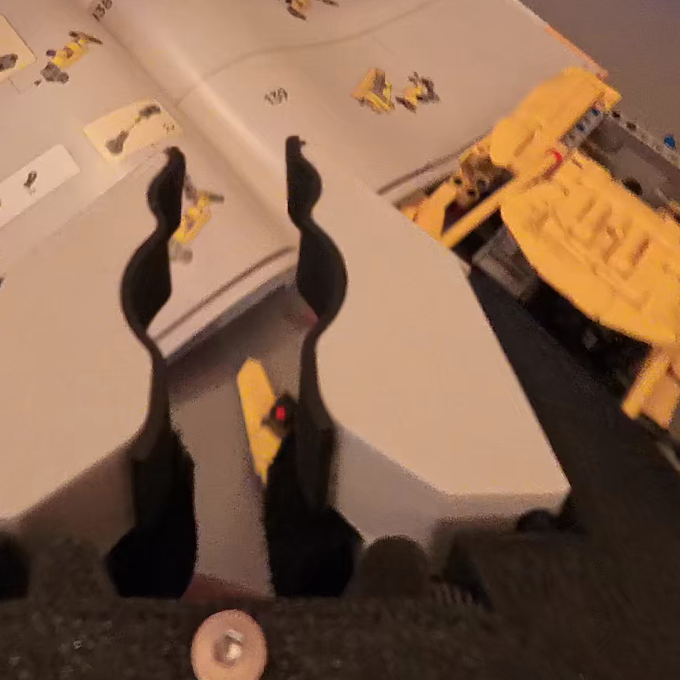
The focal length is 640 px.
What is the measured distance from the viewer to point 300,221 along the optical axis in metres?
0.13

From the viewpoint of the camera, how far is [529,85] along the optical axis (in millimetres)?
366

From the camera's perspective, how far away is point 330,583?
8.91 inches

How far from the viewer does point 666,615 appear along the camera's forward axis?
0.220ft

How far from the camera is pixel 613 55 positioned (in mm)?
403

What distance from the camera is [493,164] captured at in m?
0.27

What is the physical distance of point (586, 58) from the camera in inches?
15.46

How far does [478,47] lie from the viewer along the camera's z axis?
366 mm

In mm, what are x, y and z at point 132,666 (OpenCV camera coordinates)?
(-17, 24, 53)

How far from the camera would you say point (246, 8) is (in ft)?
0.98
